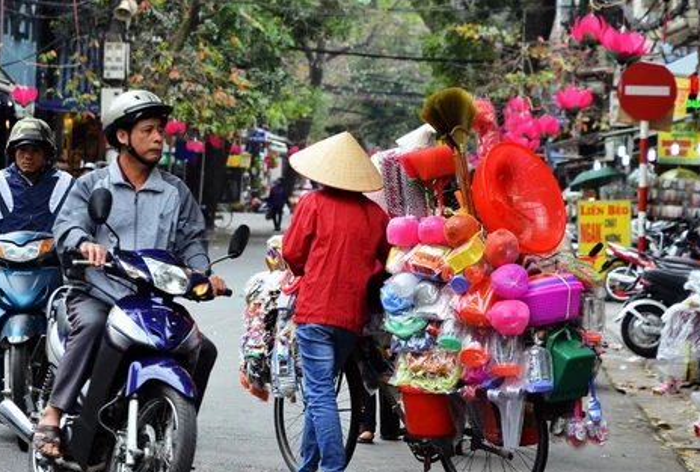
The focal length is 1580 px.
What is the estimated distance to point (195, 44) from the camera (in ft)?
123

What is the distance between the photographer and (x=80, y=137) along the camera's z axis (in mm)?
41259

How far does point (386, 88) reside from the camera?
77.3 meters

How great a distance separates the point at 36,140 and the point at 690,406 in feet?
20.3

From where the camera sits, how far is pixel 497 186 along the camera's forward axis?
24.8 feet

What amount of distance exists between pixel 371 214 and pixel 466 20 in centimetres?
3442

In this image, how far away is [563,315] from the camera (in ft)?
23.7

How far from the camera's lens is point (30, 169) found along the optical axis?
9040mm

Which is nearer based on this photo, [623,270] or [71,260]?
[71,260]

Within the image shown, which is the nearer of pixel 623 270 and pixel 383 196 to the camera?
pixel 383 196

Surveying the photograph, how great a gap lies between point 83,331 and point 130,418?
0.50 metres

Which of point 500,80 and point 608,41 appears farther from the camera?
point 500,80

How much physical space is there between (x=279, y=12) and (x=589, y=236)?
79.5ft

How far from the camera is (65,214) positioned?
22.6 ft

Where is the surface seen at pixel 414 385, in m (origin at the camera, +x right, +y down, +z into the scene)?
(0.30, 0.71, 7.49)

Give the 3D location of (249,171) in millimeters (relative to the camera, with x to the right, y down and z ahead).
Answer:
(-4826, -3121, 75782)

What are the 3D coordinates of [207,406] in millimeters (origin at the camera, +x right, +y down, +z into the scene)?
(-990, 1184, 10938)

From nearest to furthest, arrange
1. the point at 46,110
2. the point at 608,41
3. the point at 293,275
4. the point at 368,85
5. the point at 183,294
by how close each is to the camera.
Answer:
the point at 183,294 → the point at 293,275 → the point at 608,41 → the point at 46,110 → the point at 368,85

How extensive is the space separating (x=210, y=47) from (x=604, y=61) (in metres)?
10.9

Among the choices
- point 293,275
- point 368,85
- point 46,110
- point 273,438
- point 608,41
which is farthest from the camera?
point 368,85

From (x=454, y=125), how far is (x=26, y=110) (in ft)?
87.2

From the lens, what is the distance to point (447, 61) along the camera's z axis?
41.7 m

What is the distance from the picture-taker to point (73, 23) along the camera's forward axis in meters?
36.6
